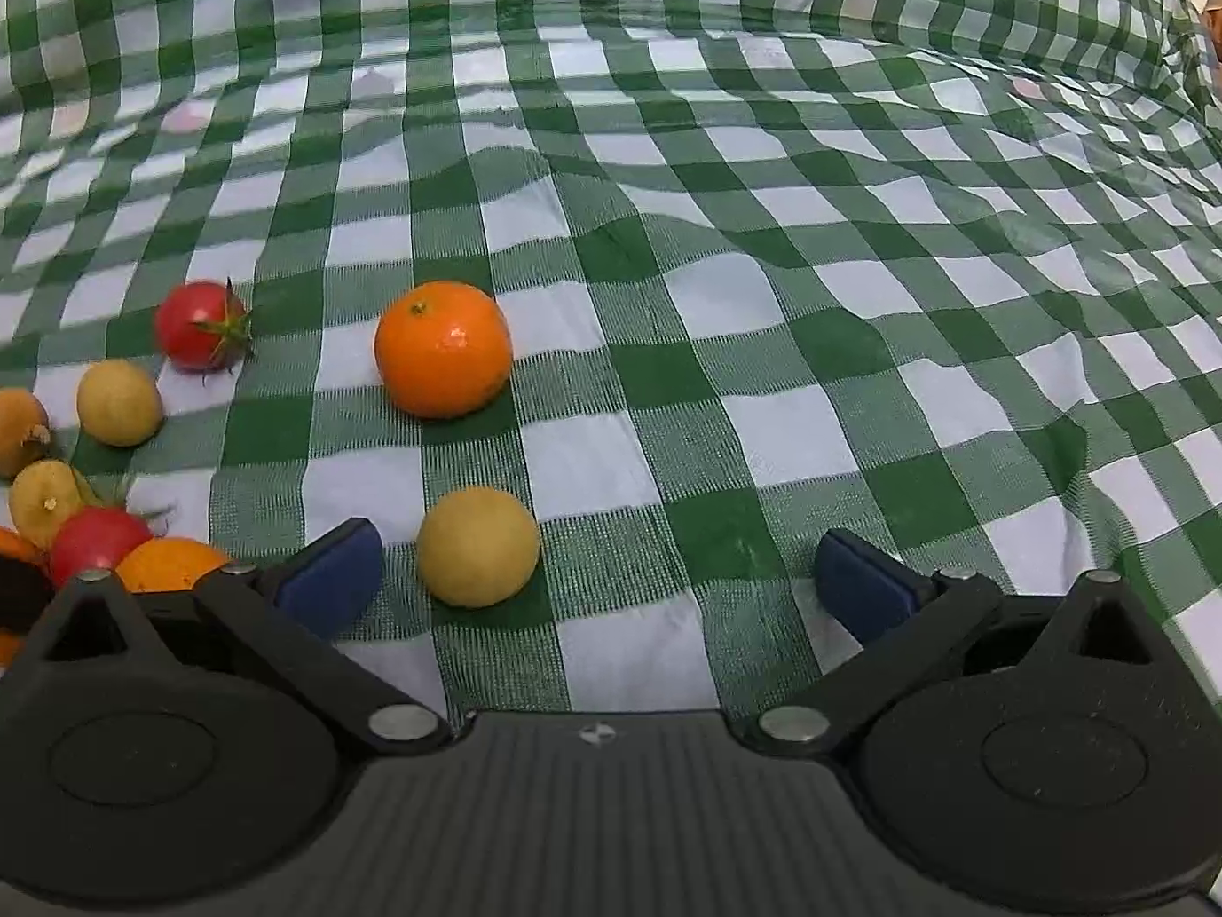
Operator: To guard the red tomato seen at (198, 325) against a sideways collision with the lone orange seen at (442, 350), on which side of the red tomato seen at (198, 325) should a bumper go, right or left?
Robot: Right
Operator: If the lone orange seen at (442, 350) were shoved straight away from the red tomato seen at (198, 325), which way would it slide in the camera's view, left or right?
Robot: Right
